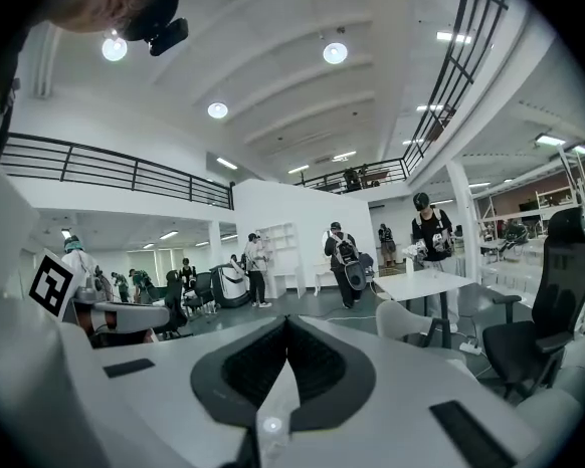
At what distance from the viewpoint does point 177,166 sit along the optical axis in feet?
11.626

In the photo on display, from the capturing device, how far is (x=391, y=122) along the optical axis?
4.483 metres

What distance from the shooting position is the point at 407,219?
5.210m

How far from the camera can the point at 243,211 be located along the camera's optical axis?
4.786m

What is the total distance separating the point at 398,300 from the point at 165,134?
19.977ft

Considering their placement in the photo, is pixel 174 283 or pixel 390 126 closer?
pixel 174 283

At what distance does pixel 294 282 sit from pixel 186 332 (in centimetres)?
294.2

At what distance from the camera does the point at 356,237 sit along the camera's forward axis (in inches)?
142.94

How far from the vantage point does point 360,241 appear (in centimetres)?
359.5

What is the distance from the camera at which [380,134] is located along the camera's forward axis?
571.5cm

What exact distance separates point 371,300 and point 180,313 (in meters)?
3.305

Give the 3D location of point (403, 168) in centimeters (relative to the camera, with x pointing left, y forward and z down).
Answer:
(-403.9, 466.0, -243.0)

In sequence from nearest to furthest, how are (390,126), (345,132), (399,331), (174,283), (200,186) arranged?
(399,331) < (174,283) < (200,186) < (390,126) < (345,132)

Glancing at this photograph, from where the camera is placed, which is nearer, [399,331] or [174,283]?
[399,331]

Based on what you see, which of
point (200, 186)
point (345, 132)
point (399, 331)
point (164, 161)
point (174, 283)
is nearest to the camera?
point (399, 331)

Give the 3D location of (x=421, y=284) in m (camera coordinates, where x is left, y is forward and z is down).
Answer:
(-1.073, 1.006, 0.405)

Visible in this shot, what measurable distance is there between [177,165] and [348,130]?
22.833ft

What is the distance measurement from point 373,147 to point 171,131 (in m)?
8.955

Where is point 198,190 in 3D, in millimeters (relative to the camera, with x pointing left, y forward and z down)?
(2683, 3872, -1284)

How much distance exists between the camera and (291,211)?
13.747ft

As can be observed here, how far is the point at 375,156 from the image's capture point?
7.359 meters

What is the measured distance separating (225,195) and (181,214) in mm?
2039

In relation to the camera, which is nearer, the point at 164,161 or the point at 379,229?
the point at 164,161
